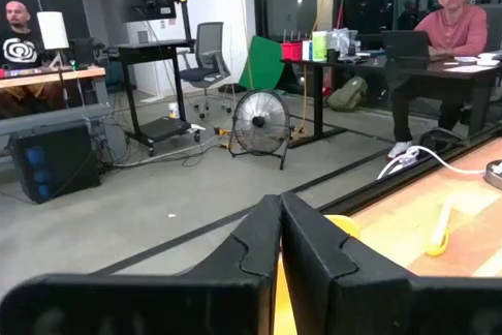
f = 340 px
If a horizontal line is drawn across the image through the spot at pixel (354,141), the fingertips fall below it.
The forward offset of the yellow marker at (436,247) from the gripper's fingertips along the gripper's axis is 21.1 cm.
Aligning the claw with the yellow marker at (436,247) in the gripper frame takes 19.3 cm right and 16.7 cm down.
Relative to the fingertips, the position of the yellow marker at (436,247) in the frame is lower.
